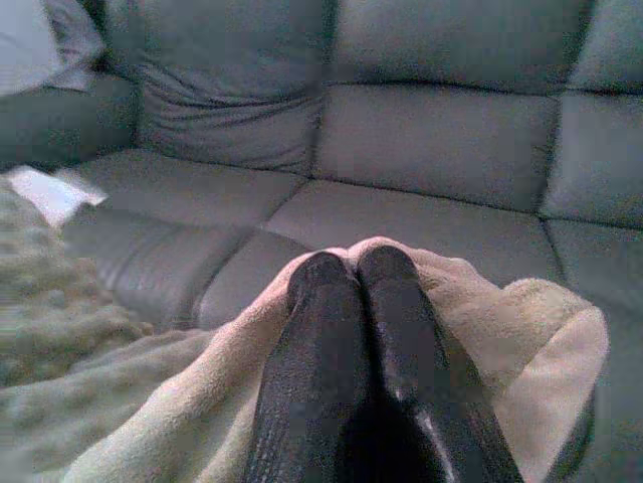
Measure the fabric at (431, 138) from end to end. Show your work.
True span ≈ 52.8 cm
Opposite edges: (322, 122), (548, 156)
Apparent span = sqrt((548 - 322)^2 + (156 - 122)^2) = 229 px
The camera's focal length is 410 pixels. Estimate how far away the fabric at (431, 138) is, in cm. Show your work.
Depth = focal length * true span / apparent span = 410 * 52.8 / 229 = 94.5 cm
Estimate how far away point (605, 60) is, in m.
0.834
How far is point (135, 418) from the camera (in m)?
0.084
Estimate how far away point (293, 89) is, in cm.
100.2
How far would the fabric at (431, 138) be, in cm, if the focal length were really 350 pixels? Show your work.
Depth = focal length * true span / apparent span = 350 * 52.8 / 229 = 80.7 cm
